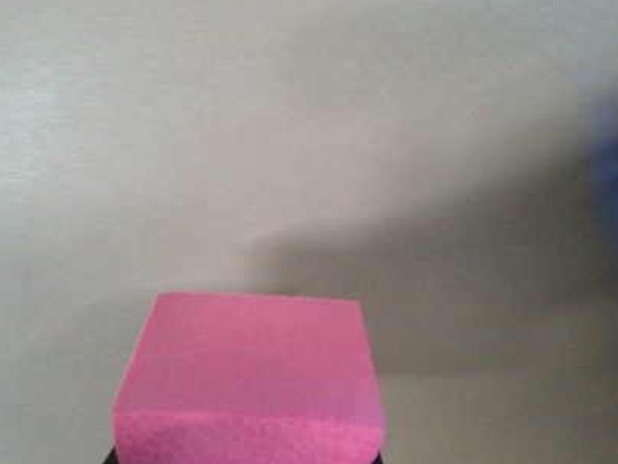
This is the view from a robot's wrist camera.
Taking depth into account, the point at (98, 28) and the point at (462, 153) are 5 in apart.
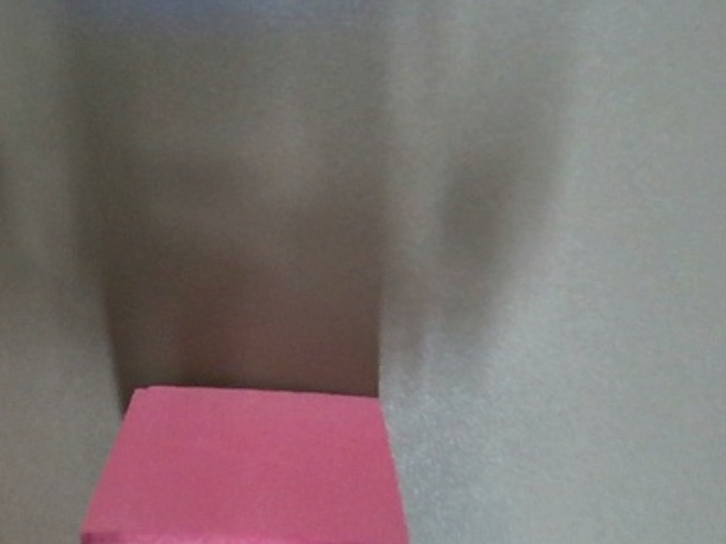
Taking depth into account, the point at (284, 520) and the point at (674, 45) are 5 in apart.
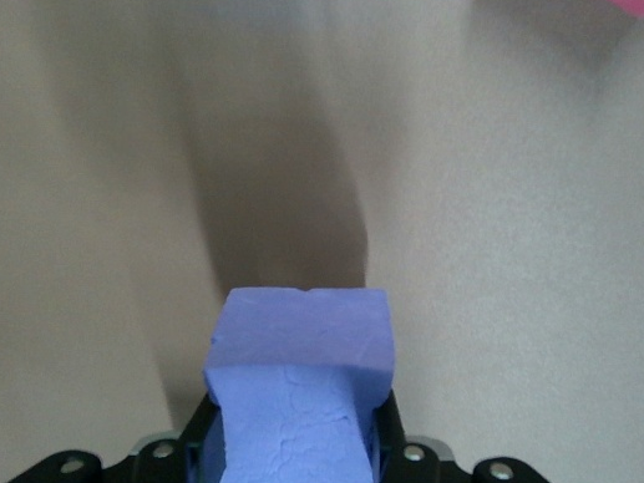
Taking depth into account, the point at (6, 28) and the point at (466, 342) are 9 in apart.
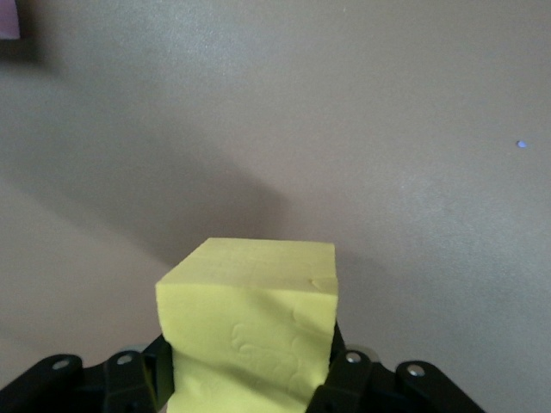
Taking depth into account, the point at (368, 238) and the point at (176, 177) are 5 in apart.
